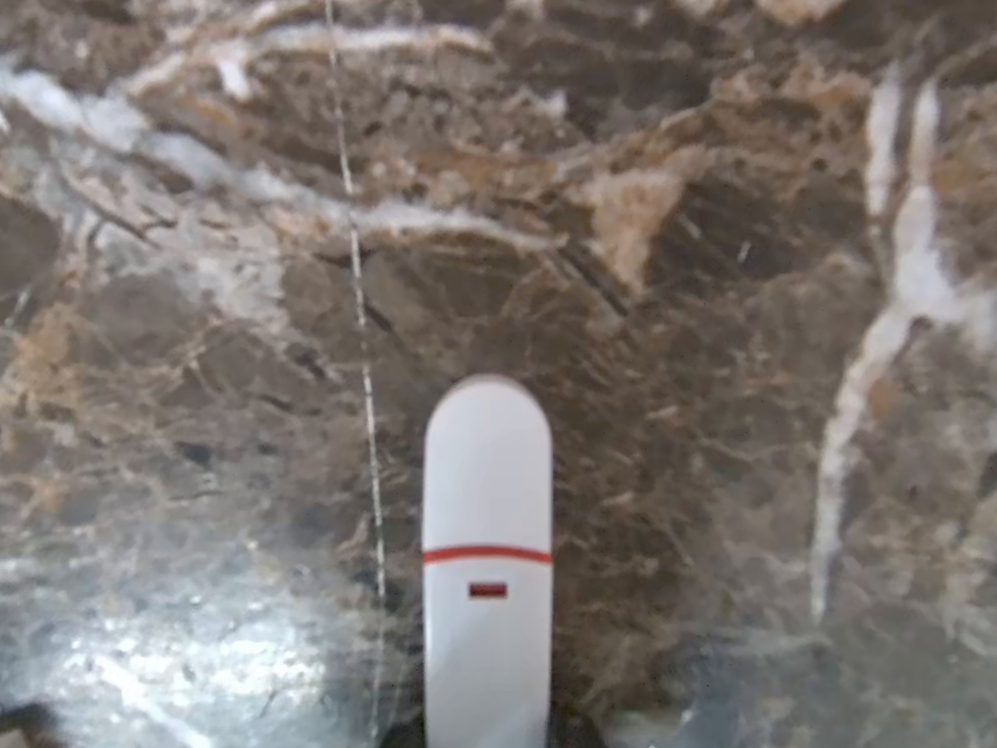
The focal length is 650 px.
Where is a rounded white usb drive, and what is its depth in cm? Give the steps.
Location: (487, 569)
Endpoints: (424, 597), (552, 596)
Apparent size = sqrt((552 - 424)^2 + (597 - 596)^2) = 128 px
Physical size: about 1.7 cm
Distance = focal length * physical size / apparent size = 650 * 1.7 / 128 = 8.6 cm
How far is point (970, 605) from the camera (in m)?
0.096
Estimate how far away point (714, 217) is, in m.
0.087
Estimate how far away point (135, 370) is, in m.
0.090
